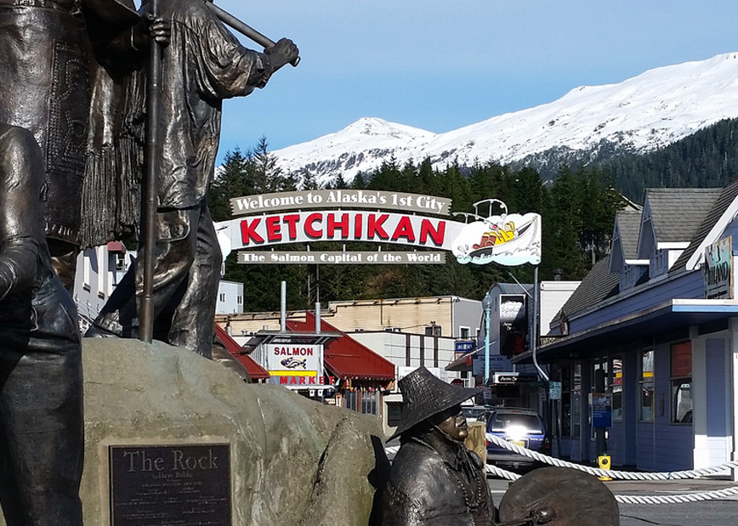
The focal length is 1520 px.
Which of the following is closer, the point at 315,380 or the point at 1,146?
the point at 1,146

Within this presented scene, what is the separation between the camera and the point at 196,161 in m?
7.57

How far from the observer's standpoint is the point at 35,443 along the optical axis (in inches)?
202

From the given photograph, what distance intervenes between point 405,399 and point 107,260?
29816 millimetres

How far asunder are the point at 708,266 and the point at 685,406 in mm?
4254

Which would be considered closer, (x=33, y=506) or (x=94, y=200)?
(x=33, y=506)

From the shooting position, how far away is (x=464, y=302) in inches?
2987

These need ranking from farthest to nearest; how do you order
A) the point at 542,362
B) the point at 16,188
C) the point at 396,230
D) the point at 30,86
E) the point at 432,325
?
the point at 432,325 → the point at 542,362 → the point at 396,230 → the point at 30,86 → the point at 16,188

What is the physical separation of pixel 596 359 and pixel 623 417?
4.64 m

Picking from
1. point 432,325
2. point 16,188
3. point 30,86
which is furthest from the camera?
point 432,325

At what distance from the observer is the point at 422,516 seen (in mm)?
6359

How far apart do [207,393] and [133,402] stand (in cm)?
45

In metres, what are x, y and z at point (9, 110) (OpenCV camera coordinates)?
(-1.64, -0.70, 6.84)

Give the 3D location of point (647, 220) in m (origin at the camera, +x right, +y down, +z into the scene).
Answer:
(7.20, -1.10, 40.19)

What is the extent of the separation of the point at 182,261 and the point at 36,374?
2441 mm

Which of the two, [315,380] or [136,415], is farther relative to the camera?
[315,380]

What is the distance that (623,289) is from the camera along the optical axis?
43.1 m

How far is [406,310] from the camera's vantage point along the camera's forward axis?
77499 millimetres

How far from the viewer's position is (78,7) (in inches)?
277

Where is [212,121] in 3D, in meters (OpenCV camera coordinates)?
(-0.80, -0.73, 7.73)

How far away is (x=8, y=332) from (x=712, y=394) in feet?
94.8

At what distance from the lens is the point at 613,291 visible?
46137mm

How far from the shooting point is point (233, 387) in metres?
6.43
